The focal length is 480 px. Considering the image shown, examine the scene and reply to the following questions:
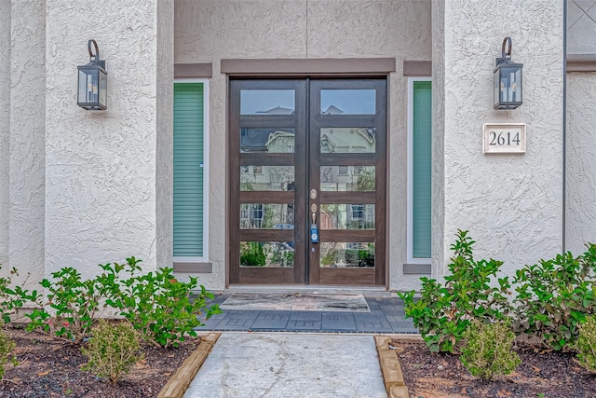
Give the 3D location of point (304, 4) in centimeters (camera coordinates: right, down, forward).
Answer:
(8, -223, 548)

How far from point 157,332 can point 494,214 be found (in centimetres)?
270

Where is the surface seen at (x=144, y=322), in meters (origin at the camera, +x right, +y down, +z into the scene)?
(-1.03, 0.83, 3.23)

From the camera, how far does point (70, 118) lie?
3.93m

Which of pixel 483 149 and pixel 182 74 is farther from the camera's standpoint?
pixel 182 74

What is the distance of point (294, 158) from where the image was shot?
5.63 m

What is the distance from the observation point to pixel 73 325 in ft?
11.3

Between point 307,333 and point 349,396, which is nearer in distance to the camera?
point 349,396

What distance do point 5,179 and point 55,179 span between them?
988 millimetres

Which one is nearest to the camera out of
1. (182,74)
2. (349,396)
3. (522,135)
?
(349,396)

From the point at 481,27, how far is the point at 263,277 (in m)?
3.50

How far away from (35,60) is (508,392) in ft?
15.2

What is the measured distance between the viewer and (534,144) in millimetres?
3816

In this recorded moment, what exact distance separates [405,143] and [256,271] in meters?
2.29

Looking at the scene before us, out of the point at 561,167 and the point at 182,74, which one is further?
the point at 182,74

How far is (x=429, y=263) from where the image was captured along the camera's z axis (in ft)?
17.8

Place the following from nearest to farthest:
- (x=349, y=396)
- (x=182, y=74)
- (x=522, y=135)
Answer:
1. (x=349, y=396)
2. (x=522, y=135)
3. (x=182, y=74)

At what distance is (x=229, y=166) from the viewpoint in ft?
18.6

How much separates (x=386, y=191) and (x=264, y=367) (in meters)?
2.97

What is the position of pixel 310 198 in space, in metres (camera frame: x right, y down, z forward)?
(0.15, -0.01, 5.63)

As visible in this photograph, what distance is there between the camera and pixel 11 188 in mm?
4449

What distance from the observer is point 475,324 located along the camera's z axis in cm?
307

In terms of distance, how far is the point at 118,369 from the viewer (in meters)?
2.71
